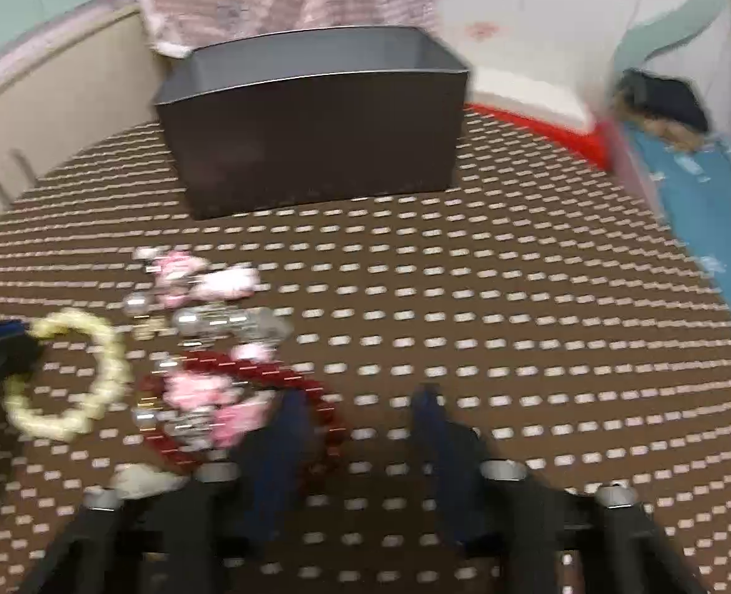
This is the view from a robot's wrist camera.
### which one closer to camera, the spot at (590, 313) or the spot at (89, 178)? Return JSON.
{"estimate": "spot at (590, 313)"}

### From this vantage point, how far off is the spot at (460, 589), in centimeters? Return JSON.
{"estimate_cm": 9.0}

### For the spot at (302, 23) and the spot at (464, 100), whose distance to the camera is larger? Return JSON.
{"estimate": "spot at (302, 23)"}

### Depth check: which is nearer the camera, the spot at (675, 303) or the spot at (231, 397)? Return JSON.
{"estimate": "spot at (231, 397)"}

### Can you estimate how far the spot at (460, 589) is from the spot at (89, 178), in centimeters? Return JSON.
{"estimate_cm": 31.8}

